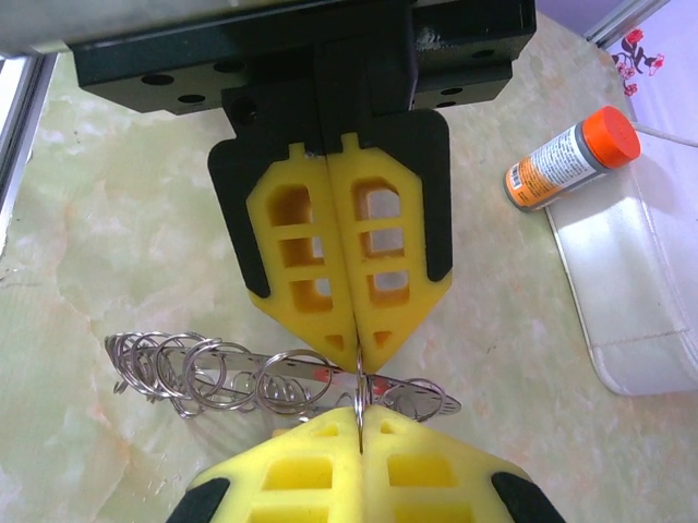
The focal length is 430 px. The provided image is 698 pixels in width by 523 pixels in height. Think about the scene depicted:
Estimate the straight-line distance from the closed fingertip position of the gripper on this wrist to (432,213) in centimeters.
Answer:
5.1

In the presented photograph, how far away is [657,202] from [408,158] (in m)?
0.39

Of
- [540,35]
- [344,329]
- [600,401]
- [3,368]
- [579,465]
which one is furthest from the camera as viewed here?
[540,35]

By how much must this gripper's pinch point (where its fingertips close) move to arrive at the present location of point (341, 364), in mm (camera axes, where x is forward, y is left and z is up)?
(24, 5, 8)

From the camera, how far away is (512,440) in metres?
0.33

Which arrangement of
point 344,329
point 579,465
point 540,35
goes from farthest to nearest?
point 540,35 > point 579,465 > point 344,329

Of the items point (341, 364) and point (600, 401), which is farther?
point (600, 401)

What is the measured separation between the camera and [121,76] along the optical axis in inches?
3.49

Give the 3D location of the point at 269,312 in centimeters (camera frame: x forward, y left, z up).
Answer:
(11.0, 2.1, -1.3)

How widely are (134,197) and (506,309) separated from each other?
0.997 ft

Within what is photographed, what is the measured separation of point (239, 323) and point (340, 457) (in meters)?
0.20

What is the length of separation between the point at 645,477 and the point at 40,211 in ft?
1.71

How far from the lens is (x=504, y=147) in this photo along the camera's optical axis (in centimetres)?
45.5

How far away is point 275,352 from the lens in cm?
26.4

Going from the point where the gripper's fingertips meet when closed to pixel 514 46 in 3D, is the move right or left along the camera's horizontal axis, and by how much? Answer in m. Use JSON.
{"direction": "right", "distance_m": 0.039}

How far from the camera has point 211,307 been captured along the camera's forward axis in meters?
0.25

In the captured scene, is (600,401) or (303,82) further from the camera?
(600,401)

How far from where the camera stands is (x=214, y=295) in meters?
0.26

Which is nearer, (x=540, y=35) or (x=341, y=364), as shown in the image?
(x=341, y=364)

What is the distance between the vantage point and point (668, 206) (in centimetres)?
38.8

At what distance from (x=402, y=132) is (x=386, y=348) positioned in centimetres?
5.6

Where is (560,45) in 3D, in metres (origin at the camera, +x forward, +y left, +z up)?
(0.610, -0.302, 0.315)

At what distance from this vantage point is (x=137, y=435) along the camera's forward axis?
216mm

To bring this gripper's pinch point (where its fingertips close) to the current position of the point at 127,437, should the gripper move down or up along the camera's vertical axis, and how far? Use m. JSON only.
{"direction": "down", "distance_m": 0.052}

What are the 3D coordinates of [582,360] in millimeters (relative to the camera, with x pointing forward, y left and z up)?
(402, -220, -93)

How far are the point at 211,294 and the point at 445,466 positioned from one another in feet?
0.70

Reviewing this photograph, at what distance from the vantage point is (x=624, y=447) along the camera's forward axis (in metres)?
0.39
